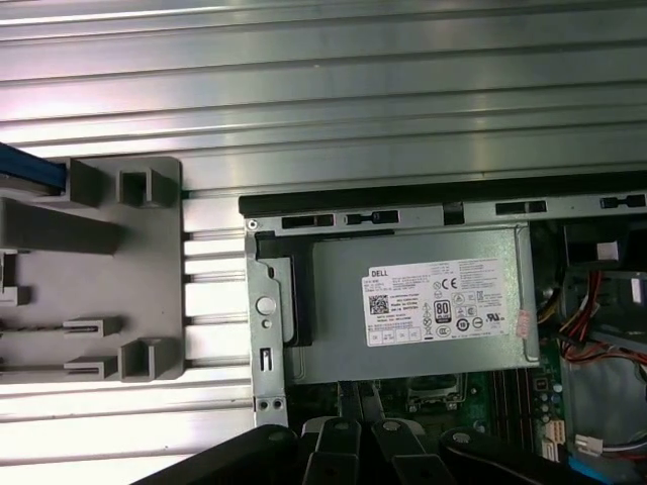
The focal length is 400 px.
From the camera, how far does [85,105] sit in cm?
38.2

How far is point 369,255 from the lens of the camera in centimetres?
21.7

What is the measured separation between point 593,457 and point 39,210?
1.621 ft

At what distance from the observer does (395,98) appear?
381mm

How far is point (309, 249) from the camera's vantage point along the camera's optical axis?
0.213m

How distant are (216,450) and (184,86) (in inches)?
14.44

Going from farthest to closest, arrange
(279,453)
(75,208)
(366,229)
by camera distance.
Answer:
(75,208), (366,229), (279,453)

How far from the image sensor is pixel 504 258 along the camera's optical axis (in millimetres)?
217

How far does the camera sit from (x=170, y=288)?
0.370 meters

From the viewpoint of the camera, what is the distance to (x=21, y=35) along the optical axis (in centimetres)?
38.5

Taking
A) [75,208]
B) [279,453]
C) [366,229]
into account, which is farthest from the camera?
[75,208]

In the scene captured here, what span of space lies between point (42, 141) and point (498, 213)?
1.348 feet

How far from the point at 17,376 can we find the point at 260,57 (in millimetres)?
376

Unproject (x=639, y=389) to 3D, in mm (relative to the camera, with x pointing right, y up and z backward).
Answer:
(294, -132, -368)

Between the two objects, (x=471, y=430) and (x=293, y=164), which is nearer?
(x=471, y=430)

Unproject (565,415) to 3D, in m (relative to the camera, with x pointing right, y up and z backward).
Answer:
(0.219, -0.153, -0.358)

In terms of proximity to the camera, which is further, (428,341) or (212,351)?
(212,351)

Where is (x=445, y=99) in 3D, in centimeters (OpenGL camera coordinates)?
(11.7, 14.1, -38.0)

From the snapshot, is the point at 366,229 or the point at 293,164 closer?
the point at 366,229

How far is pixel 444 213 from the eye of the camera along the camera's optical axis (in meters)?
0.209

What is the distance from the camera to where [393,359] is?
21.5 cm

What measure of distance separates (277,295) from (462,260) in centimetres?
10.1

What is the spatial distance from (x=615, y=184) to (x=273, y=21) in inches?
12.82
